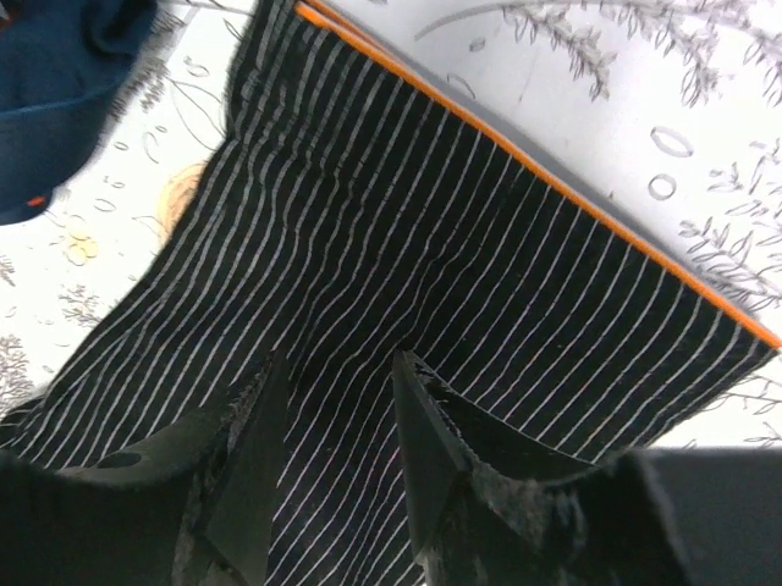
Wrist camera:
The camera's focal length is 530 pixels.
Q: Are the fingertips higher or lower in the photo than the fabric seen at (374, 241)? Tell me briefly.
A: In the photo, the fingertips appear lower than the fabric seen at (374, 241).
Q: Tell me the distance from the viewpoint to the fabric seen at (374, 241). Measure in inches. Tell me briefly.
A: Close to 6.1 in.
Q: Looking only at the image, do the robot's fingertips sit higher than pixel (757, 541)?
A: Yes.
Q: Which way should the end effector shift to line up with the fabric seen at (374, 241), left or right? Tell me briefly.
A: Hmm, right.
